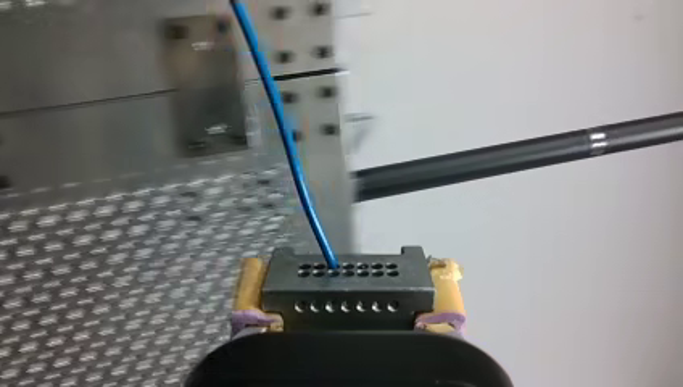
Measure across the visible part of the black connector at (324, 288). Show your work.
True size ≈ 4.0 cm
Endpoints: (261, 288), (434, 288)
Apparent size = 434 - 261 = 173 px
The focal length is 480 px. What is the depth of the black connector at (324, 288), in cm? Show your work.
Distance = focal length * true size / apparent size = 480 * 4.0 / 173 = 11.1 cm
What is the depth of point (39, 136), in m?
0.347
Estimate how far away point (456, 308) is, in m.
0.115
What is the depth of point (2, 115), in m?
0.338
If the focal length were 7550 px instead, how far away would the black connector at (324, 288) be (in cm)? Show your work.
Distance = focal length * true size / apparent size = 7550 * 4.0 / 173 = 174.6 cm
